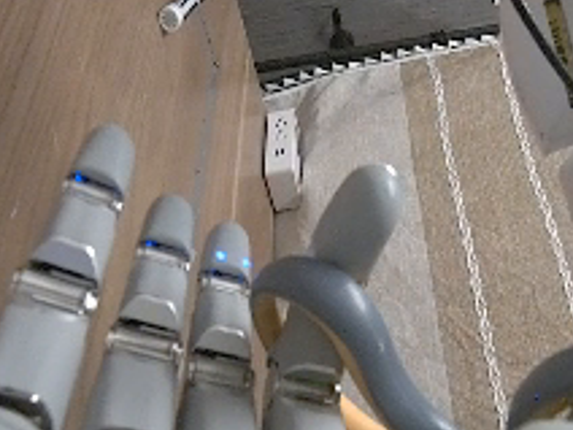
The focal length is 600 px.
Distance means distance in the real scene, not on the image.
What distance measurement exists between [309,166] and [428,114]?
0.200 m

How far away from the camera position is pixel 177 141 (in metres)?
0.562

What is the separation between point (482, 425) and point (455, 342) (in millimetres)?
106

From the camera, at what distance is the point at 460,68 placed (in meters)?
1.023

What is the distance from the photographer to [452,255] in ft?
2.564

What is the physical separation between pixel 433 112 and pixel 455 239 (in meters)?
0.246

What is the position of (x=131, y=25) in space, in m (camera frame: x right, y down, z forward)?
(-0.118, -0.129, 0.504)

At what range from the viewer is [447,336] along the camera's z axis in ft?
2.317

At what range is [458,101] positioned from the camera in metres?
0.975

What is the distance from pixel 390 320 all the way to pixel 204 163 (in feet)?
0.964

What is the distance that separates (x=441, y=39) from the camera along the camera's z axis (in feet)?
3.571

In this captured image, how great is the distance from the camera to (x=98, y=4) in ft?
1.477

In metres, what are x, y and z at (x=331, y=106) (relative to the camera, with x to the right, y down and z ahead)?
(0.078, -0.157, 1.043)

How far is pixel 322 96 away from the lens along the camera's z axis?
1.067 m

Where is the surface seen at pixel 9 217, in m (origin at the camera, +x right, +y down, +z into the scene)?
(-0.131, 0.004, 0.299)

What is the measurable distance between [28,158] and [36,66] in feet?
0.176

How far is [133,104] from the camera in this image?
47.9 centimetres
